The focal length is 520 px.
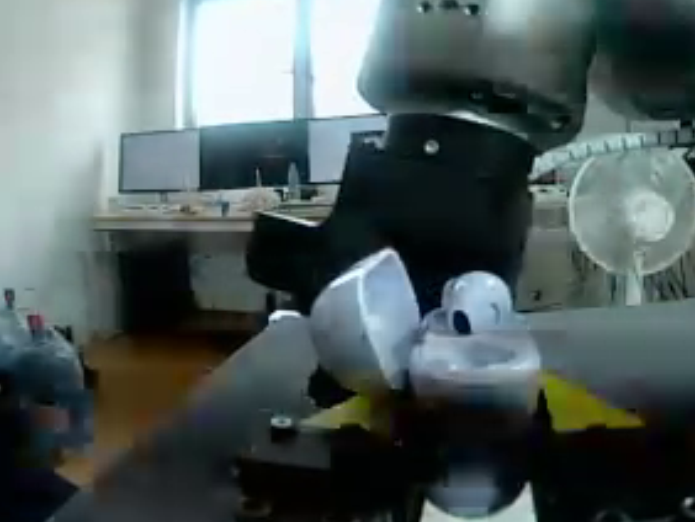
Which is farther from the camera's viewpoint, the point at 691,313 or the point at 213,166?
the point at 213,166

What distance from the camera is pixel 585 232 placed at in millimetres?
1122

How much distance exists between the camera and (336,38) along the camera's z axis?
287.2 cm

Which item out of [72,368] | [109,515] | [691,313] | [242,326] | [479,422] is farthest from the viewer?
[242,326]

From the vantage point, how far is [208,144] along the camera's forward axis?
107.18 inches

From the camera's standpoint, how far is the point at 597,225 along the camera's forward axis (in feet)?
3.619

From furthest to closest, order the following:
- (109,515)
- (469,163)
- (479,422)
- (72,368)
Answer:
(72,368) > (109,515) > (469,163) > (479,422)

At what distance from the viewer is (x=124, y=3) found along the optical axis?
2.802 meters

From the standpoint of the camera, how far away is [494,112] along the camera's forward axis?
16.9cm

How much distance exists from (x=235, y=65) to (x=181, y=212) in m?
1.122

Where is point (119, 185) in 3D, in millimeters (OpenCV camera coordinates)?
(-1383, -390, 2878)

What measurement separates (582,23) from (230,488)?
1.139ft

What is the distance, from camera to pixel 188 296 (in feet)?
10.437

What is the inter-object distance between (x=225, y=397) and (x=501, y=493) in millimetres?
417

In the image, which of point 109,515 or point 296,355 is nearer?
point 109,515

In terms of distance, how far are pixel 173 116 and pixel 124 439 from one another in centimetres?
206.8

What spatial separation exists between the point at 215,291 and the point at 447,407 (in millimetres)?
3226

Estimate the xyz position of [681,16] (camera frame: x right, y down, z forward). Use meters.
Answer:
(0.136, -0.101, 0.165)

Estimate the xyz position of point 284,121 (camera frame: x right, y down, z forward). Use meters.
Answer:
(-0.343, -0.708, 2.630)

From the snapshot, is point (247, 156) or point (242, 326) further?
point (242, 326)

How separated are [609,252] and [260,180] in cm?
195.7

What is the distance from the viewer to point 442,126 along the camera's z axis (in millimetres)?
176

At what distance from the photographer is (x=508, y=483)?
10.0 centimetres
